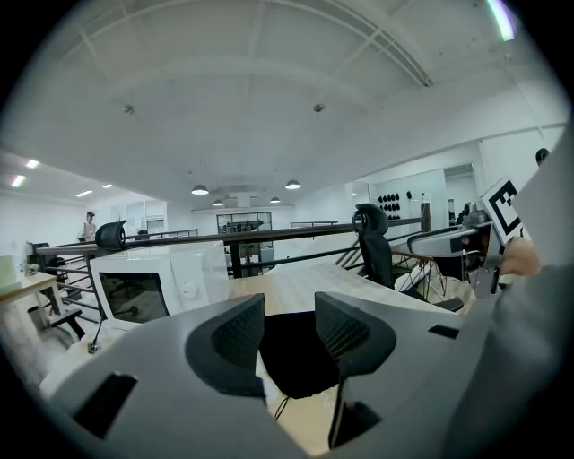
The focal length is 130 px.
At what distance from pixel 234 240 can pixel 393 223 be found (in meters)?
1.582

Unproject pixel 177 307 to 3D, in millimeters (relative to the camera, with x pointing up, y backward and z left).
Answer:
(-198, -254, 277)

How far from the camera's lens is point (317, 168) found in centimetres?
466.8

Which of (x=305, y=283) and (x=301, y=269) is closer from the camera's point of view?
(x=305, y=283)

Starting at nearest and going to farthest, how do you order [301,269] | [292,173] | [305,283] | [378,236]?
[378,236]
[305,283]
[301,269]
[292,173]

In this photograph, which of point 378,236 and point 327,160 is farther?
point 327,160

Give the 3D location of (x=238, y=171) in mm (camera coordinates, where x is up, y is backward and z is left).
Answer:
(2104, -4616, 1845)

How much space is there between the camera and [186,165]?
11.177 feet

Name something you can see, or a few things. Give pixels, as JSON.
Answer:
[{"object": "bag", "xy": [291, 359]}]

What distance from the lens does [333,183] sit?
4349mm

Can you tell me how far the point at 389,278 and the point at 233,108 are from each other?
135.26 inches

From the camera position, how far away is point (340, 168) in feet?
12.407

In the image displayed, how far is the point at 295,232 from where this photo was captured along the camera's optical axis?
3.218ft

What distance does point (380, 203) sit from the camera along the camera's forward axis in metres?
4.510

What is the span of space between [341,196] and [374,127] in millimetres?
2479

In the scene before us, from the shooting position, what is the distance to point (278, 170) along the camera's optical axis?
497.3 cm

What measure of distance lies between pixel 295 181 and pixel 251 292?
4.216m

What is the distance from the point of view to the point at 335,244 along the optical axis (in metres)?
2.851
